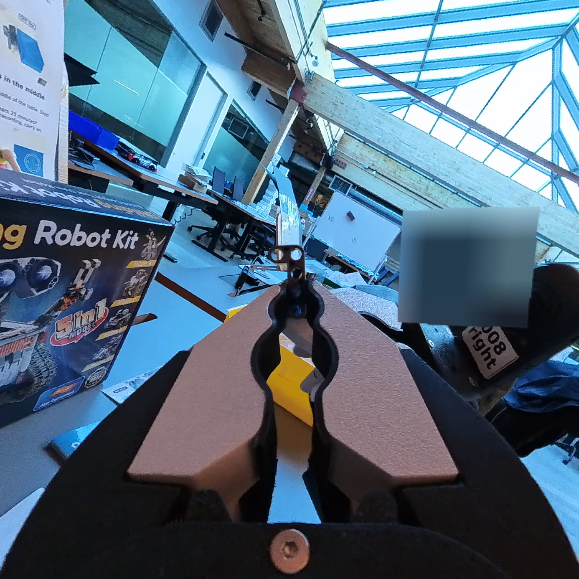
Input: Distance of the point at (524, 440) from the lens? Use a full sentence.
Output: From the lens, the point at (524, 440) is about 1092mm away.
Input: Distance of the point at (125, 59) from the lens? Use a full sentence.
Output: From the lens, the point at (125, 59) is about 4771mm away.
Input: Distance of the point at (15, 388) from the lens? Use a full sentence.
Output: From the lens, the point at (15, 388) is about 297mm away.
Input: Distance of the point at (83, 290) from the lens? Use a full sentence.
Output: From the lens, the point at (83, 290) is about 308mm away.
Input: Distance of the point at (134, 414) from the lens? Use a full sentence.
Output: From the lens, the point at (134, 414) is about 76mm away.
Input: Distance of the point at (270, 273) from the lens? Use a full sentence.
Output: From the lens, the point at (270, 273) is about 1641mm away.
